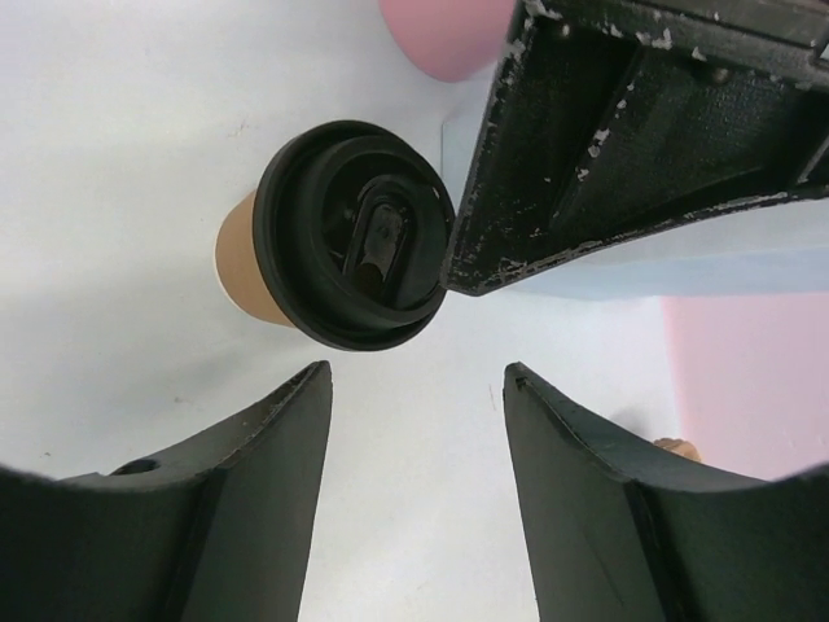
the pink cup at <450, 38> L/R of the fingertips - Right.
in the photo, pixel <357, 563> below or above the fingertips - Below.
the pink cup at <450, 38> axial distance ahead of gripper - 10 inches.
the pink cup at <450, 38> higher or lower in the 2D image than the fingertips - Higher.
